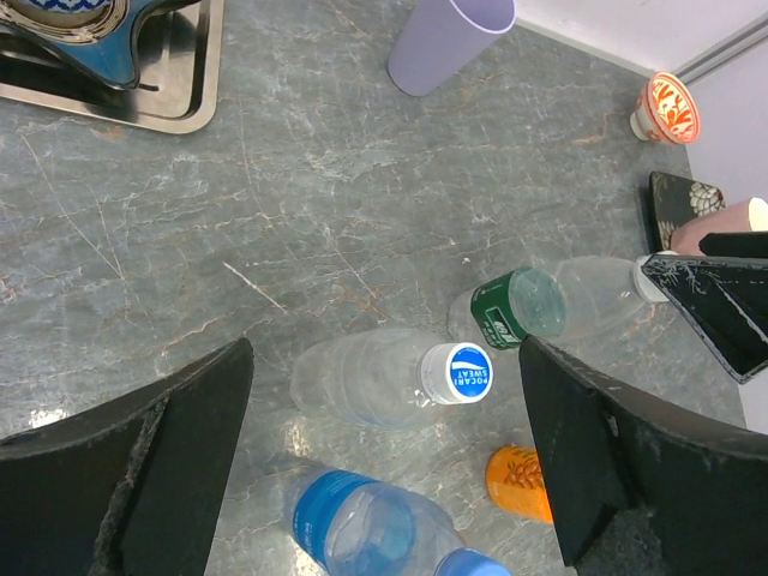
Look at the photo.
Query: How far should I advance the hand so its fingertips are level with the orange bottle? I need it in centimetres.
Result: 6.6 centimeters
Query: How far should the hand move laterally to line up with the orange bottle? I need it in centimetres.
Result: right by 11.6 centimeters
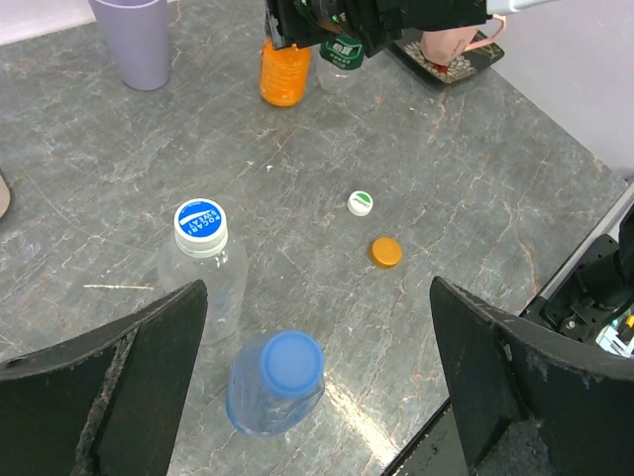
Query: How far should I advance the hand so its fingertips are level with the orange bottle near (284, 66)? I need it in centimetres.
Result: 40.3 centimeters
Query: How far should the hand move laterally to line up with the orange bottle near (284, 66)? I need it in centimetres.
Result: left by 4.6 centimeters
